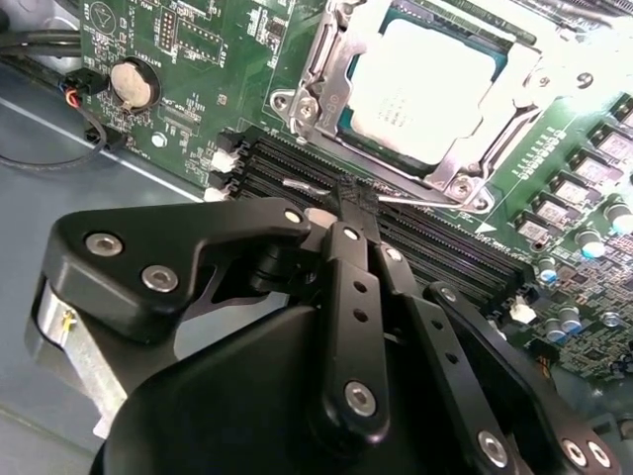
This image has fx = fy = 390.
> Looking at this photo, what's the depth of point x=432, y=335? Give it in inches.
3.5 inches
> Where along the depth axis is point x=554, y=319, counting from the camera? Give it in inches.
7.4 inches
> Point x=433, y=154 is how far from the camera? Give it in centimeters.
15.0 centimeters
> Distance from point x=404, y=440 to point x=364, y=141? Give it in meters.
0.116 meters
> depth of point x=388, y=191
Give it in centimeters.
17.3 centimeters
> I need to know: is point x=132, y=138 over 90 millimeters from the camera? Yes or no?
yes
